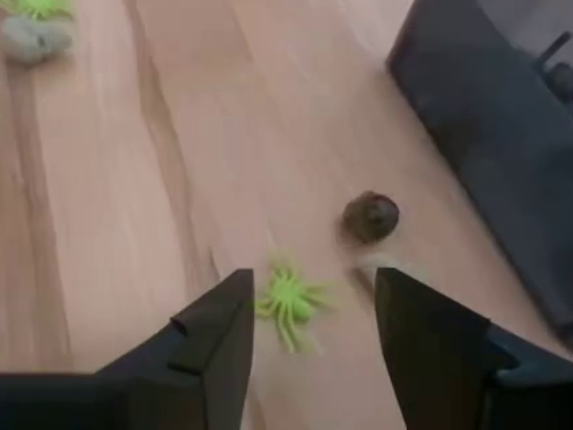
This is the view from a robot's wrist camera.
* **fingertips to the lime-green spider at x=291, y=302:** 4 cm
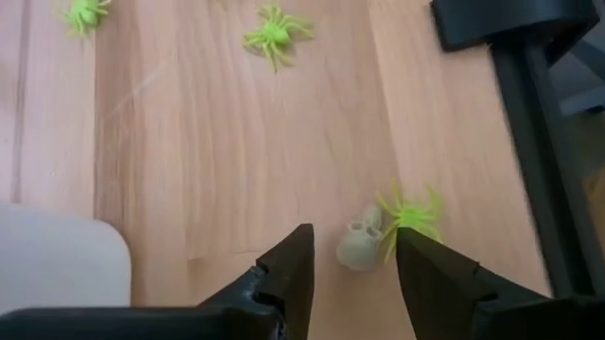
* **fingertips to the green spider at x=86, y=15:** 18 cm
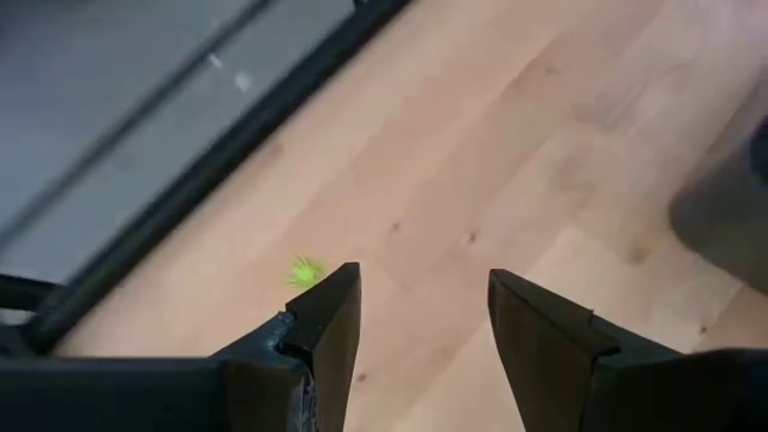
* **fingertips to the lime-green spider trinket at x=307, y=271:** 17 cm
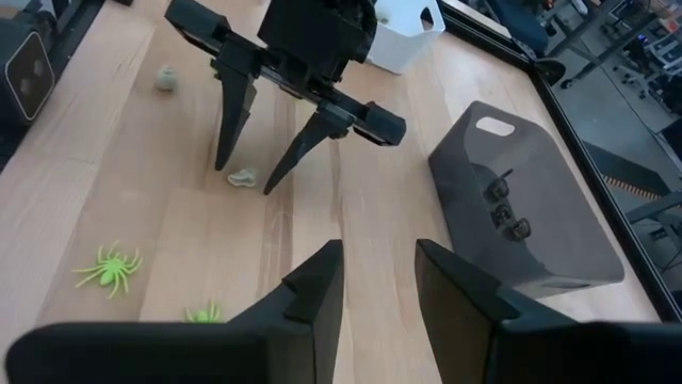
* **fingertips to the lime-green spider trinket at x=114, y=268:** 18 cm
